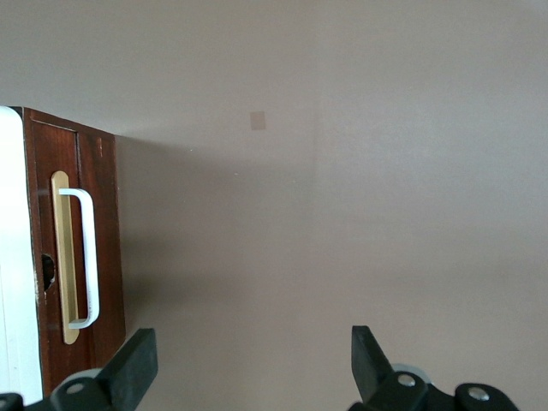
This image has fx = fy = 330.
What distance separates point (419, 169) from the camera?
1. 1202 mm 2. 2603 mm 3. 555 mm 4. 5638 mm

3. 555 mm

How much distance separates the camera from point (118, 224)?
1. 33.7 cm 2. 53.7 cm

2. 53.7 cm

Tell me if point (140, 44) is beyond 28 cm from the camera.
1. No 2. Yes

2. Yes

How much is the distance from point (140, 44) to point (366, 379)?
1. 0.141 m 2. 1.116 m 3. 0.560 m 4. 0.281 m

3. 0.560 m

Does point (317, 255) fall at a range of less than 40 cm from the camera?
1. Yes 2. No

2. No

